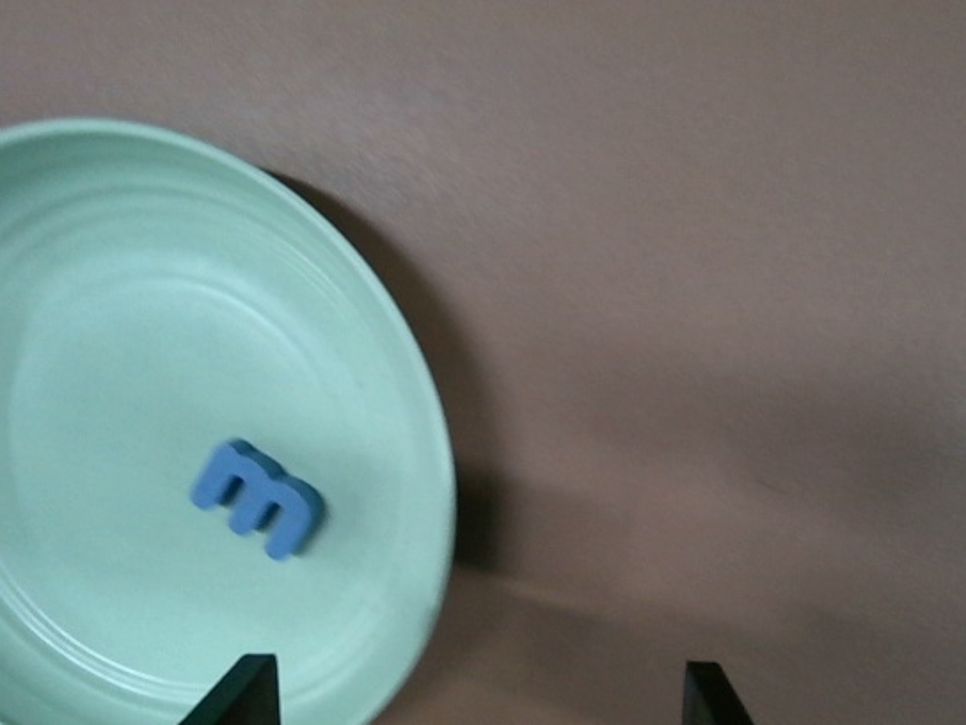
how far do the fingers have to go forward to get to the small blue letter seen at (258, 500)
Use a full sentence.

In the pointing direction, the distance still to close between the jaws and the small blue letter seen at (258, 500) is 48 mm.

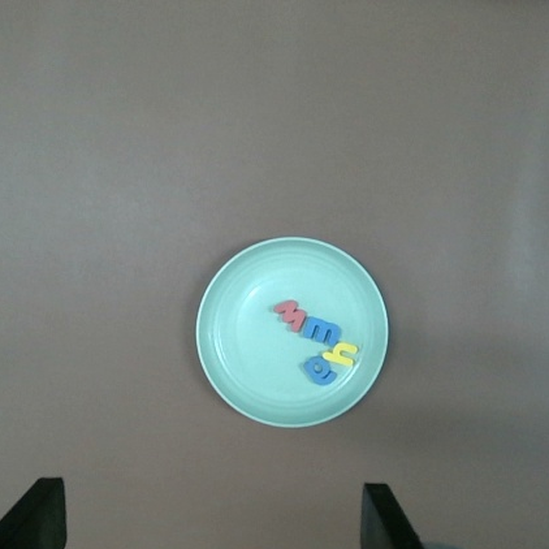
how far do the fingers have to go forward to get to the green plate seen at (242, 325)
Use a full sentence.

In the pointing direction, the distance still to close between the jaws and the green plate seen at (242, 325) is 388 mm.

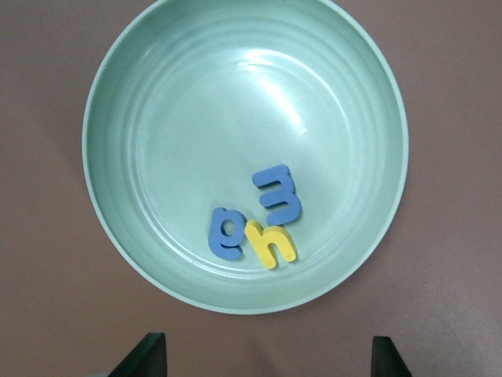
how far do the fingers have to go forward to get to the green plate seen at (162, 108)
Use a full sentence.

In the pointing direction, the distance still to close between the jaws and the green plate seen at (162, 108) is 80 mm.

